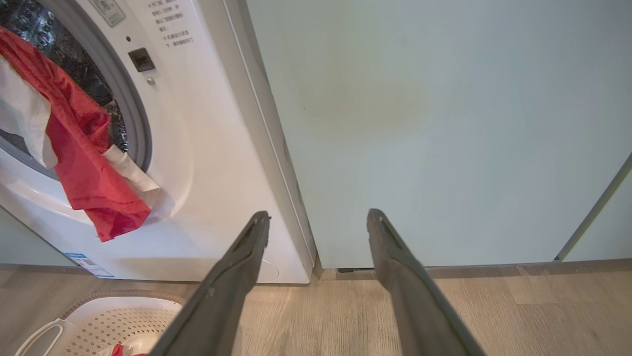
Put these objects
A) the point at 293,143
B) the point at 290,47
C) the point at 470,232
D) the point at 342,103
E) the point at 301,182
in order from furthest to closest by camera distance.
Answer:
the point at 470,232 > the point at 301,182 > the point at 293,143 > the point at 342,103 > the point at 290,47

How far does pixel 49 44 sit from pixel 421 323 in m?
0.42

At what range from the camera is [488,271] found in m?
0.50

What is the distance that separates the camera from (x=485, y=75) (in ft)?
0.76

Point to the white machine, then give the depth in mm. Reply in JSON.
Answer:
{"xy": [207, 148], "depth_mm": 306}

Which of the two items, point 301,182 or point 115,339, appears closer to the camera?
point 301,182

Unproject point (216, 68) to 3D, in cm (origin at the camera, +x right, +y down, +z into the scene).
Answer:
(-9.9, -10.9, 23.9)

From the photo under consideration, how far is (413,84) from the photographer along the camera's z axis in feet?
0.79

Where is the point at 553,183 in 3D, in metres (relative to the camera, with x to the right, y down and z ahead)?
(0.310, 0.007, 0.305)

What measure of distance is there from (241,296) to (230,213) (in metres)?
0.33

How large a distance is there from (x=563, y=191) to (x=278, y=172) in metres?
0.39

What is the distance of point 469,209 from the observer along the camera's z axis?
13.57 inches

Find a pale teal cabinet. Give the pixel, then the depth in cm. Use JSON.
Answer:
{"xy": [419, 124], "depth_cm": 26.7}

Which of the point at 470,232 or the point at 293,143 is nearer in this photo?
the point at 293,143

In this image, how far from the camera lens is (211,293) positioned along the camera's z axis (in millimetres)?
64

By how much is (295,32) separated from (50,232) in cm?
68.4

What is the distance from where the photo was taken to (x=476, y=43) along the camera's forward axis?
0.21 m

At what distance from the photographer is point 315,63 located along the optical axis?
234mm

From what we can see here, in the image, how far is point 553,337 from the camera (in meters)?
0.39
